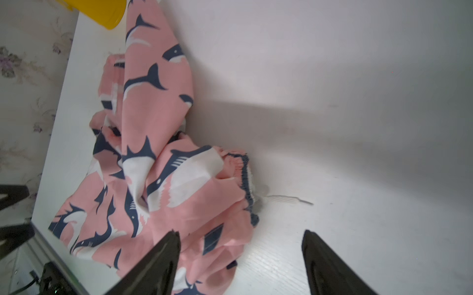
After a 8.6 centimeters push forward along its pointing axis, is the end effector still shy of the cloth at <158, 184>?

No

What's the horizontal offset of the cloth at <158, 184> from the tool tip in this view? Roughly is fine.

The TCP must translate sideways to align with the cloth at <158, 184>, by 7 centimeters left.

